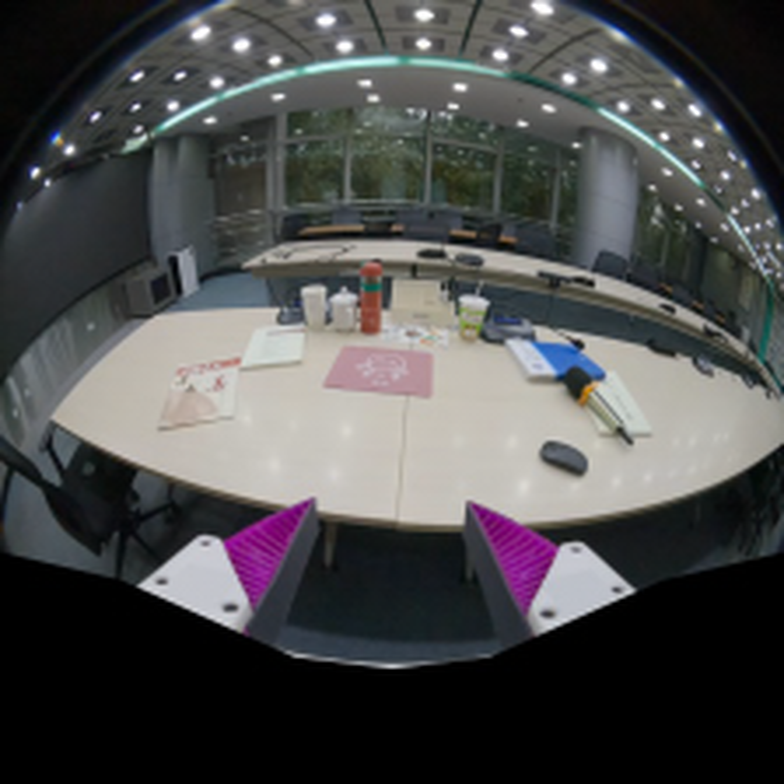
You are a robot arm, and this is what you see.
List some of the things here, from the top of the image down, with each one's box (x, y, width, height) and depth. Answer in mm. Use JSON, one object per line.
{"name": "black office chair", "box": [332, 206, 28, 18], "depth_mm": 4147}
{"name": "black office chair", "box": [396, 206, 31, 22], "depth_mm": 4196}
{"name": "black office chair", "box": [430, 210, 32, 21], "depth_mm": 4378}
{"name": "black office chair", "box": [276, 214, 32, 28], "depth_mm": 4091}
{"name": "black office chair", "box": [402, 220, 46, 25], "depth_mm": 2755}
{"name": "black office chair", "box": [476, 224, 24, 24], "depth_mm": 2848}
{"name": "black office chair", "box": [514, 224, 42, 38], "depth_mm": 3023}
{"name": "black office chair", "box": [592, 248, 34, 32], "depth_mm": 2928}
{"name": "red bottle", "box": [360, 259, 22, 73], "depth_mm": 862}
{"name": "white cup", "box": [301, 284, 25, 45], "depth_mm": 902}
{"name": "white cup", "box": [329, 287, 28, 45], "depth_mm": 910}
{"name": "white and green cup", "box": [458, 294, 32, 46], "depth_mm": 867}
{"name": "white notebook", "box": [242, 326, 62, 42], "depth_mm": 882}
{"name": "blue folder", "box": [532, 343, 74, 39], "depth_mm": 863}
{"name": "pink mat", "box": [326, 346, 108, 53], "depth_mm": 796}
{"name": "red and white magazine", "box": [158, 357, 84, 73], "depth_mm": 681}
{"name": "white notebook", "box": [588, 371, 63, 67], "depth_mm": 758}

